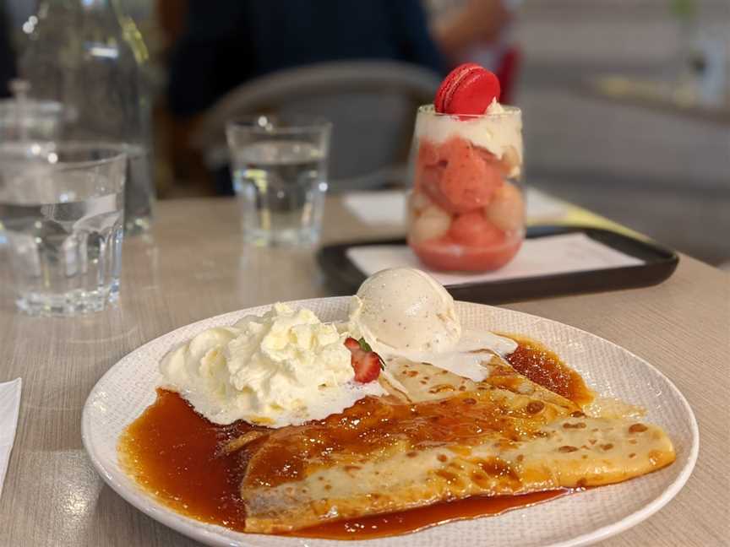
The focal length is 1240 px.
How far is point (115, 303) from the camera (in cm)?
83.6
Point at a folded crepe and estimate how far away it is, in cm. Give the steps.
Pixel: (442, 446)
Edges: (246, 473), (655, 425)
Size in the image = sqrt((655 - 246)^2 + (473 - 425)^2) = 412 px
Physical size: about 20.5 cm
Depth = focal length * physical size / size in the image = 1240 * 20.5 / 412 = 61.7 cm
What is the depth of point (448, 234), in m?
0.852
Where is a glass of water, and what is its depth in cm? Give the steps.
Pixel: (280, 177)
Edges: (277, 116), (284, 243)
Size in the image = sqrt((284 - 277)^2 + (243 - 116)^2) = 127 px
Physical size: about 10.0 cm
Depth = focal length * physical size / size in the image = 1240 * 10.0 / 127 = 97.6 cm
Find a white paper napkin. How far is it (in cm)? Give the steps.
Pixel: (517, 268)
Edges: (352, 261), (641, 261)
Size in the image = 641 - 352 = 289 px
Physical size: about 20.8 cm
Depth = focal length * physical size / size in the image = 1240 * 20.8 / 289 = 89.2 cm
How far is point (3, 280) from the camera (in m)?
0.881
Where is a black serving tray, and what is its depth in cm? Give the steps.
Pixel: (527, 286)
Edges: (324, 273), (677, 263)
Size in the image = sqrt((677 - 324)^2 + (273 - 263)^2) = 353 px
Physical size: about 24.0 cm
Depth = focal length * physical size / size in the image = 1240 * 24.0 / 353 = 84.3 cm
